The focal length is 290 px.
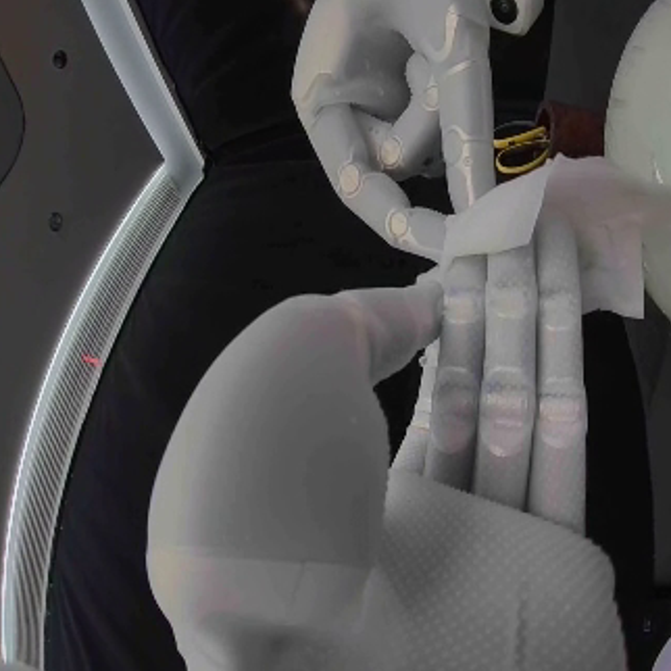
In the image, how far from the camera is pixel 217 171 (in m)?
1.405

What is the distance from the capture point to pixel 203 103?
1198 mm

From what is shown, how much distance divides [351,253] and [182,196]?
1.102 meters

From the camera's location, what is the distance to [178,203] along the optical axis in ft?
4.422

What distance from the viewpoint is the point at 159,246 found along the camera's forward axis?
128.6 centimetres

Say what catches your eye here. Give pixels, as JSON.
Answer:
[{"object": "scissors", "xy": [524, 153]}, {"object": "sheet mask", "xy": [582, 226]}]

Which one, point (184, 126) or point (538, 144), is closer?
point (538, 144)

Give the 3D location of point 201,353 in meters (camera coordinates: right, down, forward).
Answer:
(-0.446, 0.045, 0.890)

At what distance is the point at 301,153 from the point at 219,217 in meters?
0.425

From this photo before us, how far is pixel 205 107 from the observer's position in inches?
47.67

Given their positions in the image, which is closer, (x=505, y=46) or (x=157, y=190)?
(x=505, y=46)

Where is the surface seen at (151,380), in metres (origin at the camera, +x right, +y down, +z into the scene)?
(-0.688, 0.127, 0.937)

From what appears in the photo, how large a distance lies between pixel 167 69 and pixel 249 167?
0.645 m

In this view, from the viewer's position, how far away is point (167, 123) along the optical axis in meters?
1.178

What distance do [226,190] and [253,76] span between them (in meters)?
0.450

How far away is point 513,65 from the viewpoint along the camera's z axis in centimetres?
70.7

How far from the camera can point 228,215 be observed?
1.171m
